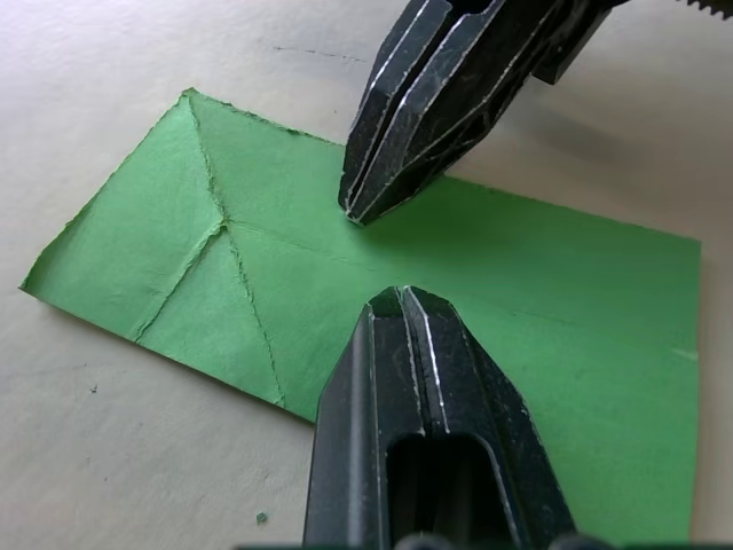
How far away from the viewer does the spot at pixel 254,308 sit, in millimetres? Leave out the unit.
98

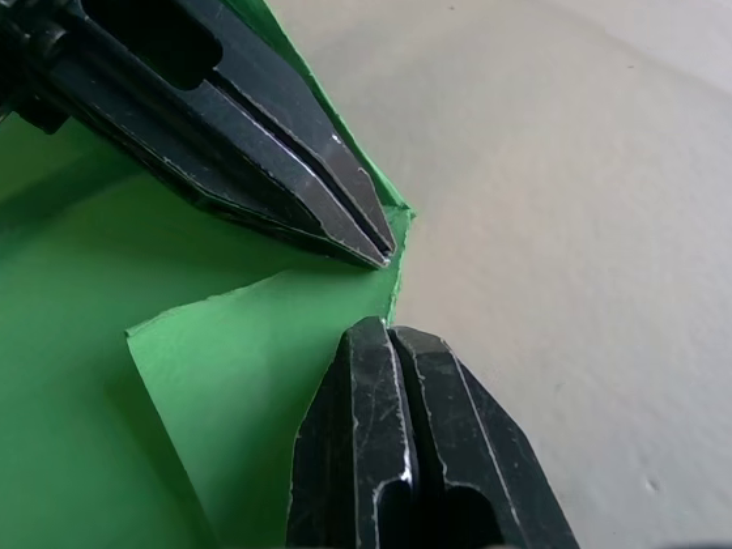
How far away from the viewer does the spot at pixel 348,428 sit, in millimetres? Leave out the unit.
65

